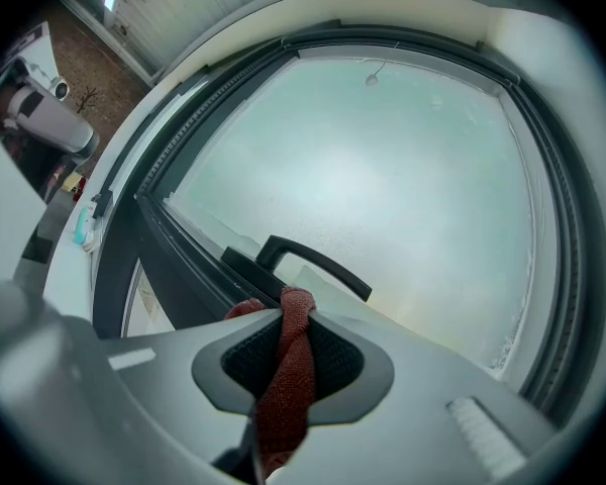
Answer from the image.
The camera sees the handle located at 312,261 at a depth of 15.1cm.
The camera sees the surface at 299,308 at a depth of 10.1cm.
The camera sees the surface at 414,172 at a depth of 18.2cm.
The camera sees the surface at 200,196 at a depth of 29.1cm.
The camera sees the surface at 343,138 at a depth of 22.6cm.
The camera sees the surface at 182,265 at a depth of 14.4cm.
